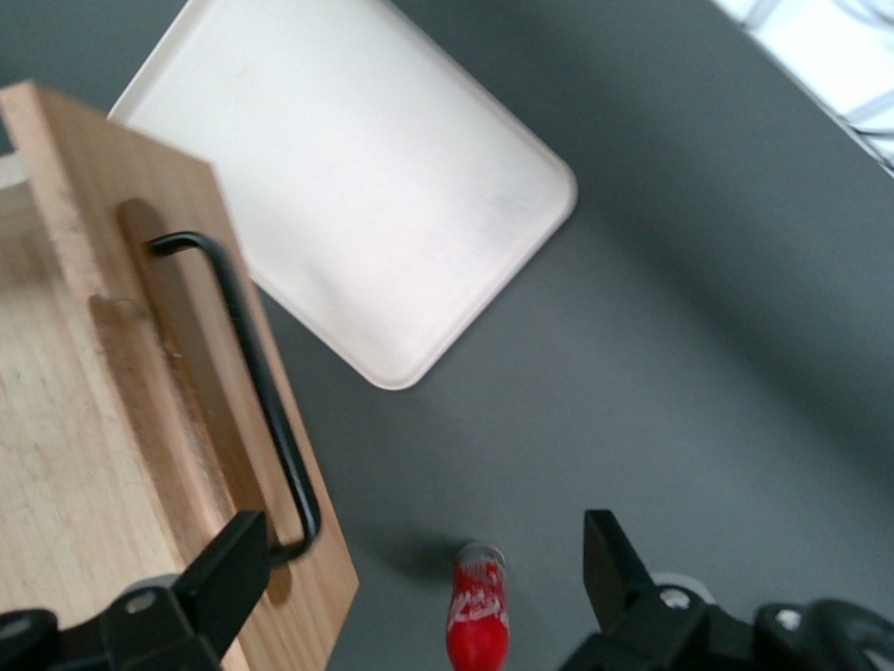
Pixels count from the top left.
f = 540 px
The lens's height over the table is 20 inches.
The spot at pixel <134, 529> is 10 inches above the table.
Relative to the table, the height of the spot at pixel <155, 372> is 12 inches.
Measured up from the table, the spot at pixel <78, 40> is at 0 inches.
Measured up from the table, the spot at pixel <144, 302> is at 12 inches.
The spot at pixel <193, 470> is 12 inches above the table.
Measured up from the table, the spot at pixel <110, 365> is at 13 inches.
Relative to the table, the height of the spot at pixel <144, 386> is 12 inches.
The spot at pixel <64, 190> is 13 inches above the table.
